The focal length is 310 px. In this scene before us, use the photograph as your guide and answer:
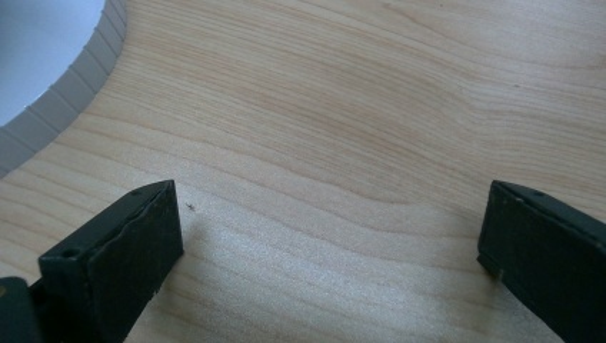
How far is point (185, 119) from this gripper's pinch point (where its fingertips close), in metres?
0.06

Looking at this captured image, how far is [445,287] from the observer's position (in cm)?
8.9

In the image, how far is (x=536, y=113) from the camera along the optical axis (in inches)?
4.57

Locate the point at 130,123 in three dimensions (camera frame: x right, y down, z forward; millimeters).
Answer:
(-64, -18, 115)

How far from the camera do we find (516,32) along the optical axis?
13.6 cm

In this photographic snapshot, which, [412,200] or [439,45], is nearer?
[412,200]

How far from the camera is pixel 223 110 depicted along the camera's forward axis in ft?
0.39

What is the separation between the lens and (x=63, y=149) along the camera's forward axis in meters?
0.11

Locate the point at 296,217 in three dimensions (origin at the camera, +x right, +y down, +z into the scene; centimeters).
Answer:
(-0.2, 1.5, 9.9)

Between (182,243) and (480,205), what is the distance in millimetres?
95

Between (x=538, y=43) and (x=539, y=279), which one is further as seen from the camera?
(x=538, y=43)

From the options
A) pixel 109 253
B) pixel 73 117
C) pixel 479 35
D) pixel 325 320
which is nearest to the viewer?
pixel 109 253

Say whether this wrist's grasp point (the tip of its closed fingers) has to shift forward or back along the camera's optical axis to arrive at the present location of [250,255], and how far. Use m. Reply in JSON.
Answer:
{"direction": "back", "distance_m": 0.019}

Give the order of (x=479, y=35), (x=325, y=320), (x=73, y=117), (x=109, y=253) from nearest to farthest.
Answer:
(x=109, y=253), (x=325, y=320), (x=73, y=117), (x=479, y=35)

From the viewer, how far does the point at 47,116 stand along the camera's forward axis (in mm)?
108

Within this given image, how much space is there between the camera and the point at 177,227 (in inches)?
3.22

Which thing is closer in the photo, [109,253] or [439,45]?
[109,253]

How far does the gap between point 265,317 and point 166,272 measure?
0.03m

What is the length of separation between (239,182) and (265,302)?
3.9 centimetres

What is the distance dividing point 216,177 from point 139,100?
4.8 centimetres

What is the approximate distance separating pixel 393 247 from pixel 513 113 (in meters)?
0.07

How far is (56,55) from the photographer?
0.374 feet

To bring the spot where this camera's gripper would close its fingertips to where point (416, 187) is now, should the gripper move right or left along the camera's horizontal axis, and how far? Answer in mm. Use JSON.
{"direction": "right", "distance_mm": 29}

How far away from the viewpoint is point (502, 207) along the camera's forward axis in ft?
0.24

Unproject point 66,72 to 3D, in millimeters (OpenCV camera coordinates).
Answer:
(-84, -35, 110)

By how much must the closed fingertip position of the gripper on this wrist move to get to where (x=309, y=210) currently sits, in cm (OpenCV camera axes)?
(-0.7, 0.6, -1.3)

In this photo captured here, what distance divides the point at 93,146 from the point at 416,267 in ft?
0.38
